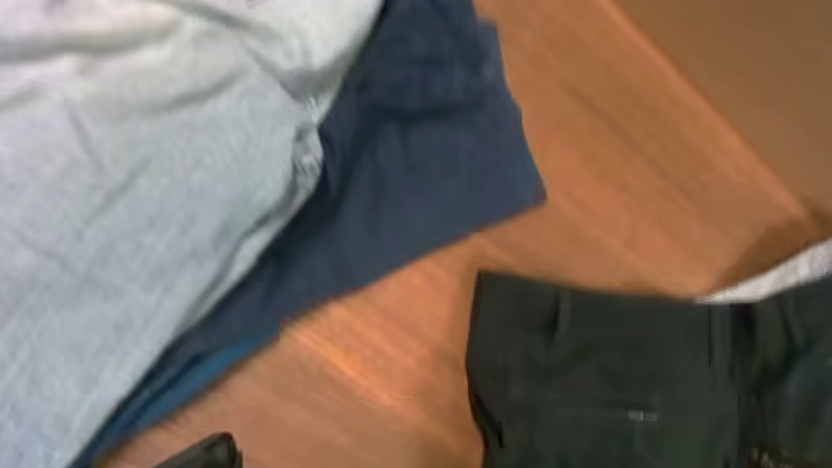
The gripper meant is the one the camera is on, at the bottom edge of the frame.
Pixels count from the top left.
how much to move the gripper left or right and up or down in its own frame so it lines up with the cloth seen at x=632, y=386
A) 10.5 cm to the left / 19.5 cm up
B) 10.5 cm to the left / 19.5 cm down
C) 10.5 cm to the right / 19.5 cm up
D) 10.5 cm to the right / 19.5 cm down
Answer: D
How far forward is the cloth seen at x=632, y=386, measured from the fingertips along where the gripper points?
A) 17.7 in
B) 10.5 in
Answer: B
